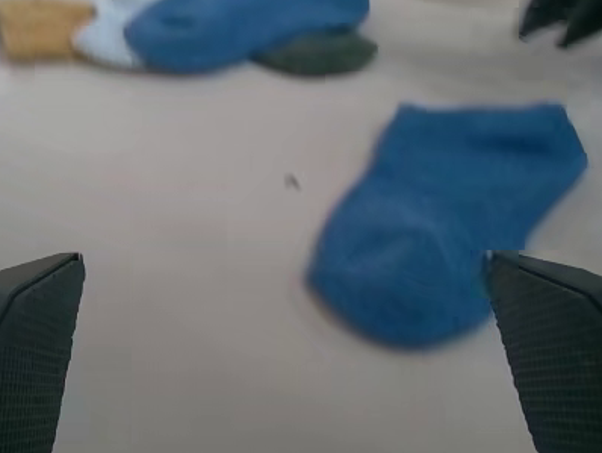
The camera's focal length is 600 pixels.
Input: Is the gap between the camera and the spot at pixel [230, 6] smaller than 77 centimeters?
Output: yes
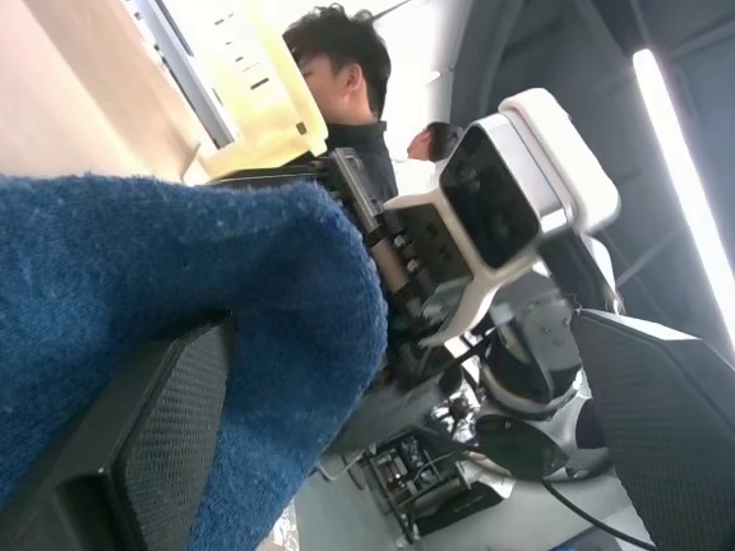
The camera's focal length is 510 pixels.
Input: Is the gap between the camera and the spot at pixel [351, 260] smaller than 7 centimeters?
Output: no
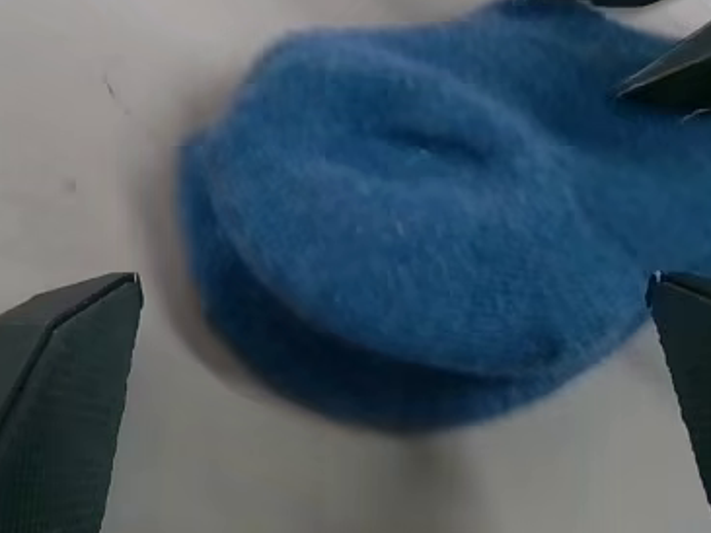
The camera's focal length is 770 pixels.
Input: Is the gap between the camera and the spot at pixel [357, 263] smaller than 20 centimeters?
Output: yes
